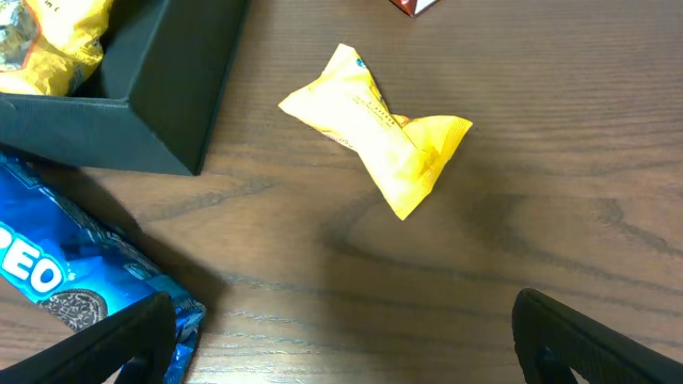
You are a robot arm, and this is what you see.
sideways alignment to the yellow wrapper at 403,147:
right 0.034 meters
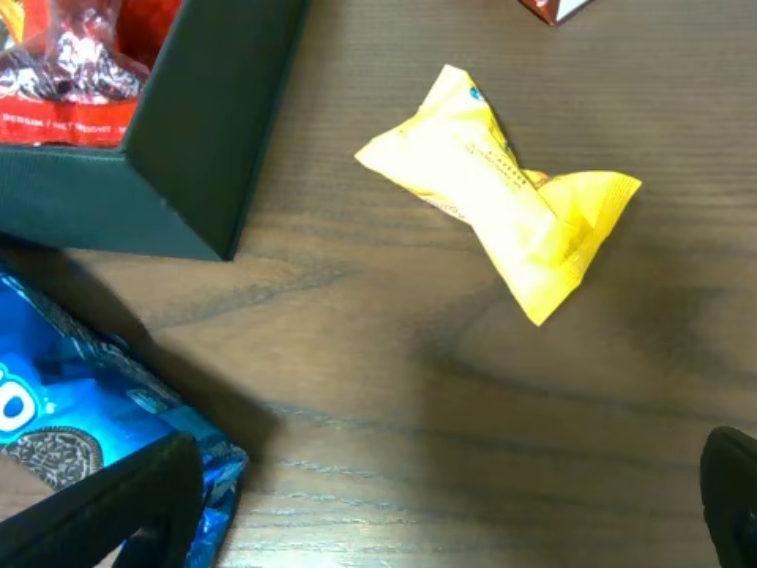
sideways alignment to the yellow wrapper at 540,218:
right 0.035 meters
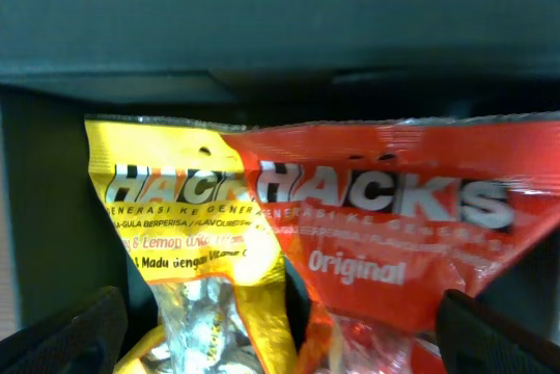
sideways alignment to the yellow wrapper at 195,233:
left 0.033 meters
